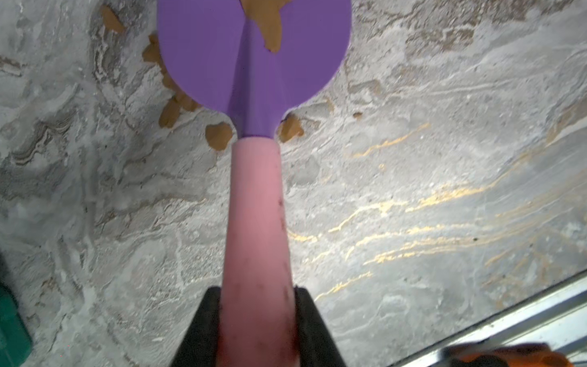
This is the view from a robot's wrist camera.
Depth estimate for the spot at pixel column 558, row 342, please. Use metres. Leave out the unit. 0.257
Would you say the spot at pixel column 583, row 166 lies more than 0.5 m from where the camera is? nope
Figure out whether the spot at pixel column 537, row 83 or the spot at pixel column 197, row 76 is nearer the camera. spot at pixel column 197, row 76
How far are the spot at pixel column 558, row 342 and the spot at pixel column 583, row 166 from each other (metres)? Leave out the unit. 0.133
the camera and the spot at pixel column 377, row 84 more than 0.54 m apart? nope
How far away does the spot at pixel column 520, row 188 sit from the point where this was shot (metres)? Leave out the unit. 0.237
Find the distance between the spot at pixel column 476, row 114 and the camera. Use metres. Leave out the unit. 0.227
